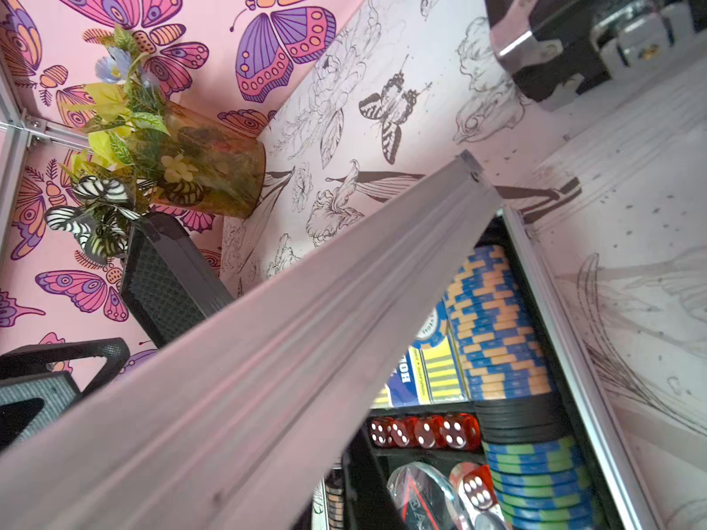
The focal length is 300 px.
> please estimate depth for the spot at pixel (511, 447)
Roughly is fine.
0.14 m.
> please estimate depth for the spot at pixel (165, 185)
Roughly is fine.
0.43 m.
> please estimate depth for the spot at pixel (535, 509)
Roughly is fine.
0.13 m.
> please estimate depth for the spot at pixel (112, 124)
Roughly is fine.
0.36 m.
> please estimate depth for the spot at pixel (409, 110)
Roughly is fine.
0.27 m.
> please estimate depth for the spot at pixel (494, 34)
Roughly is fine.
0.15 m.
